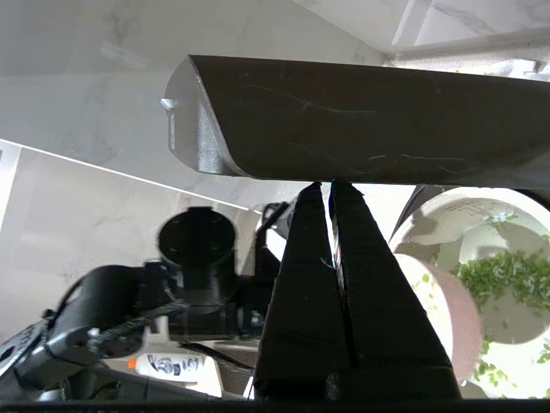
Is the point at [317, 47] set back farther from the camera than the point at [69, 231]? no
How far away does the point at [137, 38] sit from the point where this was shot? A rough figure will do. ~26 in
Along the viewing direction, how far away is the point at [517, 277]? A rough figure will do. ~15 in
Tell me if the point at [266, 31] is nearer to the camera than 16 in. no
